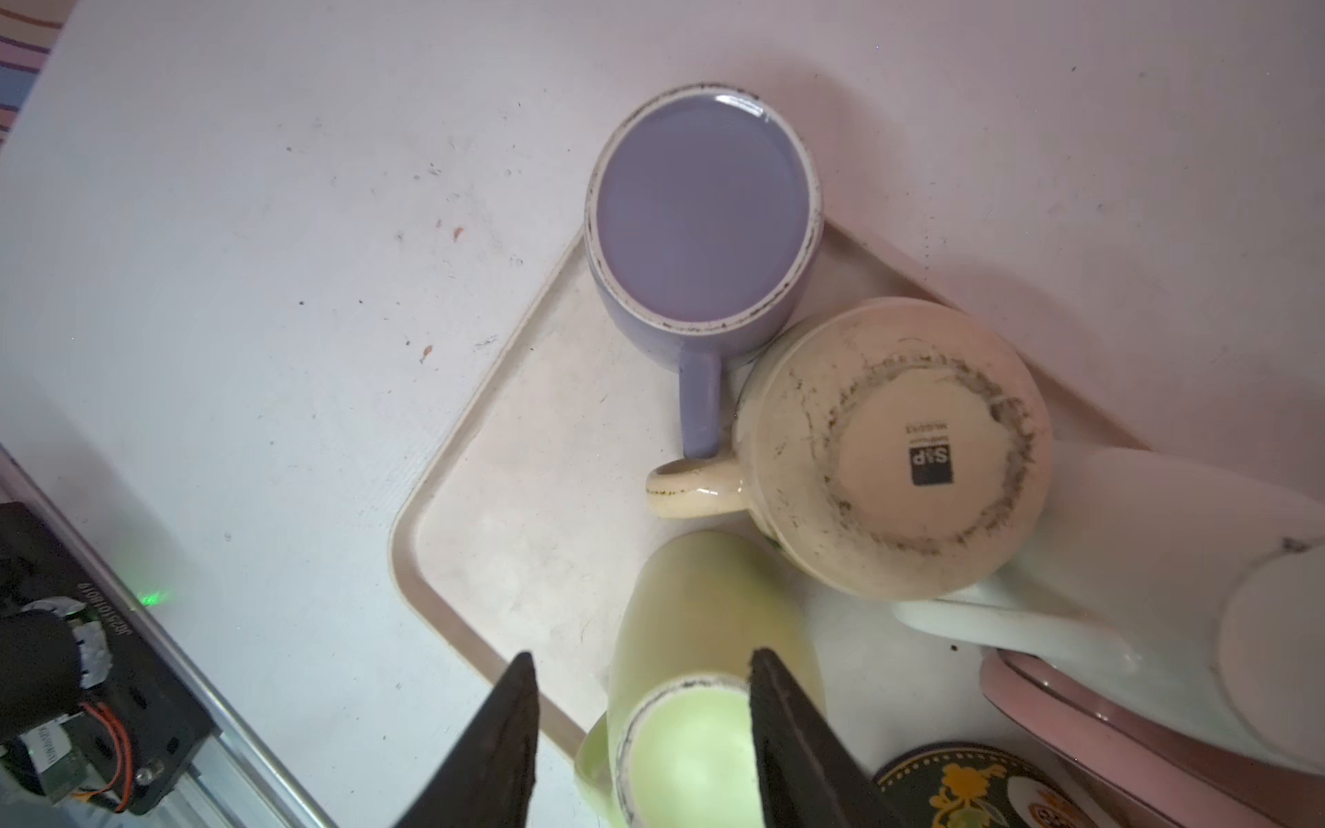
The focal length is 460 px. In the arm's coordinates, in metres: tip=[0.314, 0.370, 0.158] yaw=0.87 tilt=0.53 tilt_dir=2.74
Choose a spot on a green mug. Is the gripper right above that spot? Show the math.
Green mug: at (709, 608)
Where the gripper would land: (678, 529)
Offset right in the picture ≈ 0.015 m
Offset up in the picture ≈ -0.010 m
Picture right, in the arm's axes = (cos(yaw), sin(yaw)) = (cos(0.87), sin(0.87)) = (0.645, 0.764)
Picture up, in the arm's axes = (-sin(yaw), cos(yaw)) = (-0.764, 0.645)
Move = offset right * picture right + offset up * picture up = 0.015 * (0.645, 0.764) + (-0.010) * (-0.764, 0.645) = (0.017, 0.005) m
Target = tip + move = (0.314, 0.370) + (0.017, 0.005) = (0.331, 0.375) m
Distance to move = sqrt(0.017^2 + 0.005^2) = 0.018 m
Lined up (within 0.02 m)? 0.018 < 0.02, so yes
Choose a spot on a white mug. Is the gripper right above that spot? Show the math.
White mug: at (1147, 574)
Where the gripper would land: (678, 529)
Offset right in the picture ≈ 0.130 m
Offset up in the picture ≈ 0.012 m (as if seen from straight overhead; perspective puts the point's pixel below the landing spot)
Picture right, in the arm's axes = (cos(yaw), sin(yaw)) = (cos(0.87), sin(0.87)) = (0.645, 0.764)
Picture up, in the arm's axes = (-sin(yaw), cos(yaw)) = (-0.764, 0.645)
Move = offset right * picture right + offset up * picture up = 0.130 * (0.645, 0.764) + 0.012 * (-0.764, 0.645) = (0.075, 0.107) m
Target = tip + move = (0.314, 0.370) + (0.075, 0.107) = (0.389, 0.477) m
Distance to move = sqrt(0.075^2 + 0.107^2) = 0.131 m
Lined up (within 0.02 m)? 0.131 >= 0.02, so no
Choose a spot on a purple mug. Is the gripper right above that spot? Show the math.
Purple mug: at (704, 228)
Where the gripper would land: (678, 529)
Offset right in the picture ≈ 0.014 m
Offset up in the picture ≈ 0.106 m
Picture right, in the arm's axes = (cos(yaw), sin(yaw)) = (cos(0.87), sin(0.87)) = (0.645, 0.764)
Picture up, in the arm's axes = (-sin(yaw), cos(yaw)) = (-0.764, 0.645)
Move = offset right * picture right + offset up * picture up = 0.014 * (0.645, 0.764) + 0.106 * (-0.764, 0.645) = (-0.072, 0.079) m
Target = tip + move = (0.314, 0.370) + (-0.072, 0.079) = (0.242, 0.449) m
Distance to move = sqrt((-0.072)^2 + 0.079^2) = 0.107 m
Lined up (within 0.02 m)? 0.107 >= 0.02, so no
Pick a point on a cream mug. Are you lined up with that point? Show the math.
Cream mug: at (897, 444)
Where the gripper would land: (678, 529)
Offset right in the picture ≈ 0.069 m
Offset up in the picture ≈ 0.042 m
Picture right, in the arm's axes = (cos(yaw), sin(yaw)) = (cos(0.87), sin(0.87)) = (0.645, 0.764)
Picture up, in the arm's axes = (-sin(yaw), cos(yaw)) = (-0.764, 0.645)
Move = offset right * picture right + offset up * picture up = 0.069 * (0.645, 0.764) + 0.042 * (-0.764, 0.645) = (0.012, 0.080) m
Target = tip + move = (0.314, 0.370) + (0.012, 0.080) = (0.326, 0.450) m
Distance to move = sqrt(0.012^2 + 0.080^2) = 0.081 m
Lined up (within 0.02 m)? 0.081 >= 0.02, so no
